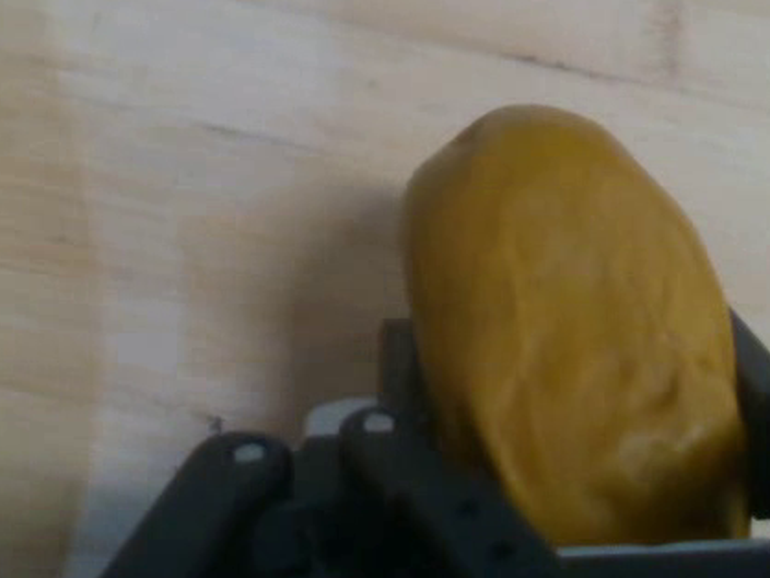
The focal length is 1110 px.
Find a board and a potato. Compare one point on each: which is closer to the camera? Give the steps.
Board: pixel (225, 23), depth ≈ 25.0 cm
Potato: pixel (575, 313), depth ≈ 15.1 cm
Comparison: 15.1 < 25.0
Closer to the camera: potato
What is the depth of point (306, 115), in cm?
24.5
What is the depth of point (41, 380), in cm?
22.2
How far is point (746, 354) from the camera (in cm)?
15.4
